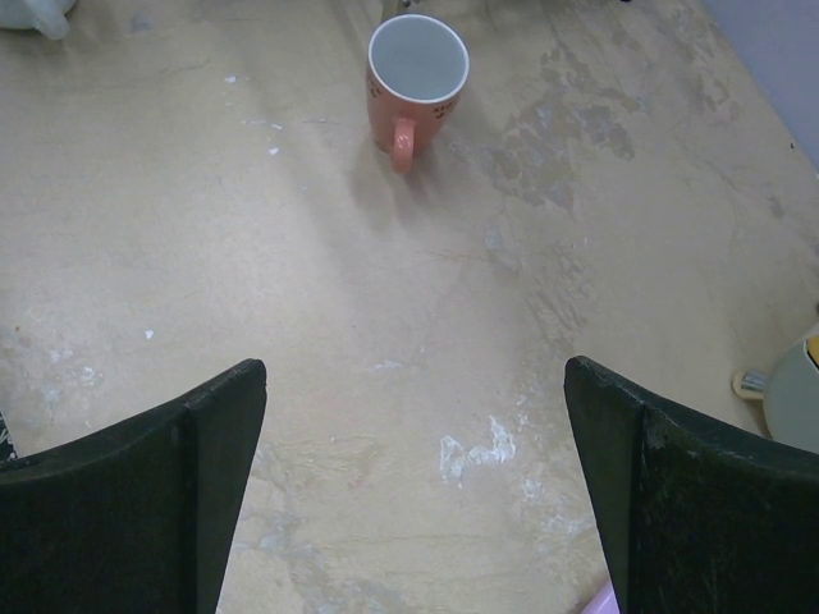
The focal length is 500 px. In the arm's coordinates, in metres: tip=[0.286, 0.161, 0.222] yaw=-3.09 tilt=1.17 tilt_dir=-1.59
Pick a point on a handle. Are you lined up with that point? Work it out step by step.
Handle: pixel (405, 127)
Spot straight below the gripper: (365, 416)
Gap right in the picture ~ 0.015 m
Gap up in the picture ~ 0.183 m
Picture right, in the arm's axes = (cos(yaw), sin(yaw)) = (cos(-3.09), sin(-3.09)) = (-0.999, -0.052)
Picture up, in the arm's axes = (-sin(yaw), cos(yaw)) = (0.052, -0.999)
Move = gap right * picture right + gap up * picture up = 0.015 * (-0.999, -0.052) + 0.183 * (0.052, -0.999) = (-0.005, -0.184) m
Target = tip + move = (0.286, 0.161) + (-0.005, -0.184) = (0.281, -0.023) m
Length of the move = sqrt((-0.005)**2 + (-0.184)**2) = 0.184 m
Lined up (within 0.02 m)? 0.184 >= 0.02, so no
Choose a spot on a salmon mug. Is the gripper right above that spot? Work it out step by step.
Salmon mug: pixel (419, 58)
Spot straight below the gripper: (365, 416)
Gap right in the picture ~ 0.027 m
Gap up in the picture ~ 0.245 m
Picture right, in the arm's axes = (cos(yaw), sin(yaw)) = (cos(-3.09), sin(-3.09)) = (-0.999, -0.052)
Picture up, in the arm's axes = (-sin(yaw), cos(yaw)) = (0.052, -0.999)
Move = gap right * picture right + gap up * picture up = 0.027 * (-0.999, -0.052) + 0.245 * (0.052, -0.999) = (-0.014, -0.246) m
Target = tip + move = (0.286, 0.161) + (-0.014, -0.246) = (0.272, -0.085) m
Length of the move = sqrt((-0.014)**2 + (-0.246)**2) = 0.246 m
Lined up (within 0.02 m)? 0.246 >= 0.02, so no
